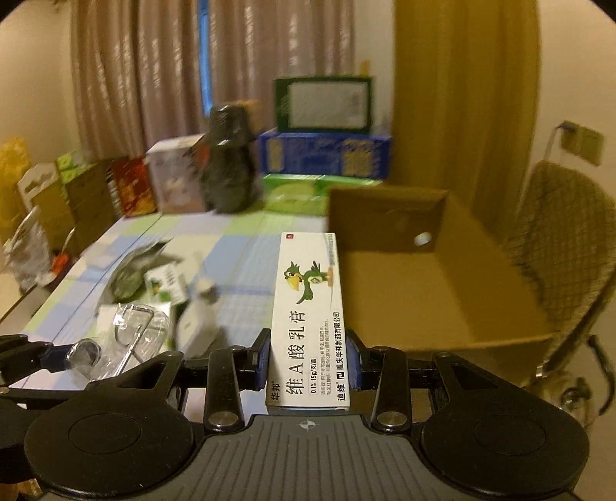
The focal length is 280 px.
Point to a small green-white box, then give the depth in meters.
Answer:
(168, 283), 0.404 meters

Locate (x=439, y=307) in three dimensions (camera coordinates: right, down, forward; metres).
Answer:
(0.201, 0.061, 0.391)

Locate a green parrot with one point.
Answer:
[315, 277]

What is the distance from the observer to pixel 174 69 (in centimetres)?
114.9

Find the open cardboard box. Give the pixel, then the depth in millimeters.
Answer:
(443, 293), 416 millimeters

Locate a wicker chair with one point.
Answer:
(562,239)

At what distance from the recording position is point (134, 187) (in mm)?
613

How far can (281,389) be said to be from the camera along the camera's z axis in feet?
0.363

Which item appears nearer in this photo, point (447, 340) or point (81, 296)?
point (447, 340)

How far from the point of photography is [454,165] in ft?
2.375

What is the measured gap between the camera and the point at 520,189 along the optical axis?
73.6cm

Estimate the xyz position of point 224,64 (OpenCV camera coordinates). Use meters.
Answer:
(-0.418, -1.054, 1.194)

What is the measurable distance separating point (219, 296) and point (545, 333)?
1.386ft

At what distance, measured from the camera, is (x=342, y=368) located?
0.384 feet

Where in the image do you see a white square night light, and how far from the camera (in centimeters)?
(196,328), 31.6 centimeters

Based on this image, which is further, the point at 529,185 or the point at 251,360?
the point at 529,185

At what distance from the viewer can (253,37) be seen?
3.630ft

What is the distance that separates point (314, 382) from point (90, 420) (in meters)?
0.087

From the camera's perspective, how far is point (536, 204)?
0.603 meters

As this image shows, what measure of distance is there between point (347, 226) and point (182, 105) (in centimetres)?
132.6

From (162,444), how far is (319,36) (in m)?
1.581

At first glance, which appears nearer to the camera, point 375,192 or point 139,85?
point 375,192
